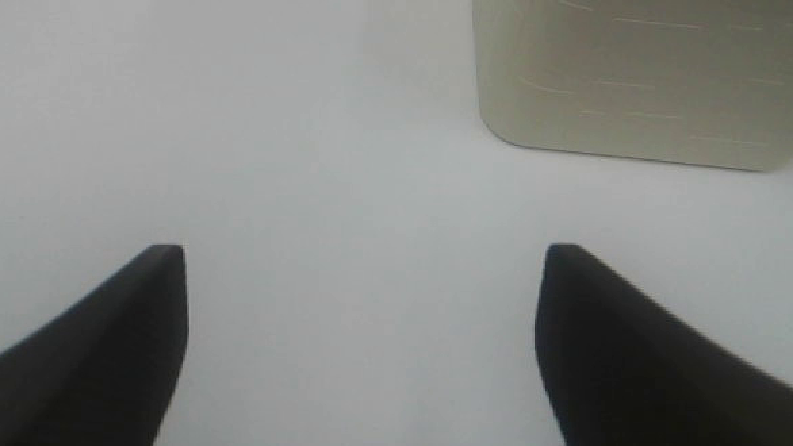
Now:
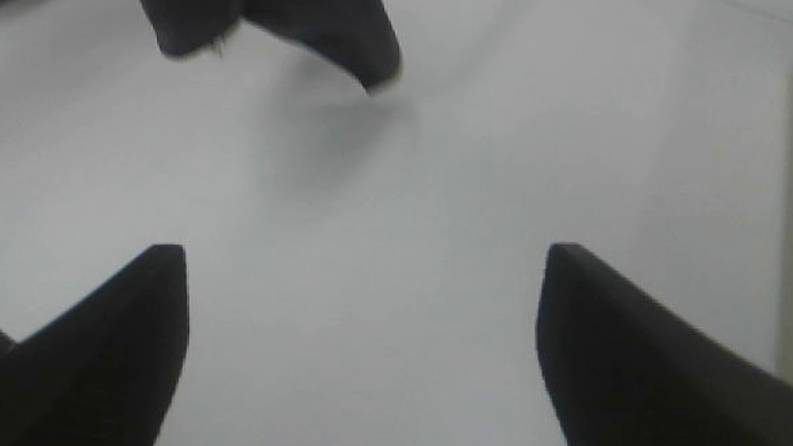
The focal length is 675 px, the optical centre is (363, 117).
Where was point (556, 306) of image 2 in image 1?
on the gripper
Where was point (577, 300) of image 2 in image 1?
on the gripper
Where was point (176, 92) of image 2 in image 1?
out of view
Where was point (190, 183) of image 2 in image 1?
out of view
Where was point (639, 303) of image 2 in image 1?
on the gripper
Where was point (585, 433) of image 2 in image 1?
on the gripper
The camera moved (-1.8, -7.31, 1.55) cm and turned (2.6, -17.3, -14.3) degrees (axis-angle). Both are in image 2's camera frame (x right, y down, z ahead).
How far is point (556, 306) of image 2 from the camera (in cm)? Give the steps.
Same point in image 1: it moves with the camera, so can't triangulate
Depth by eye ≈ 11.2 cm
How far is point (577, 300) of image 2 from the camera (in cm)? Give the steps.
Same point in image 1: it moves with the camera, so can't triangulate
Depth by eye ≈ 10.4 cm
